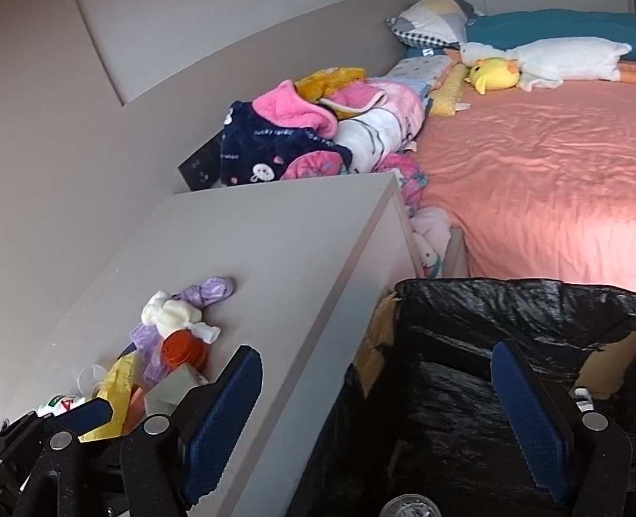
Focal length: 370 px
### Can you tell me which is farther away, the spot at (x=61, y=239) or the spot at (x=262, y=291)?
The spot at (x=61, y=239)

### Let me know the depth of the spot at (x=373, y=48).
1.427 m

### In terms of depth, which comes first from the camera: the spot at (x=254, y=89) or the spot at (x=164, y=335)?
The spot at (x=164, y=335)

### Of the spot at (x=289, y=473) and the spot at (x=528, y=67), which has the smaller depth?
The spot at (x=289, y=473)

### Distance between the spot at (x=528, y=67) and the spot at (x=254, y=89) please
1.068 m

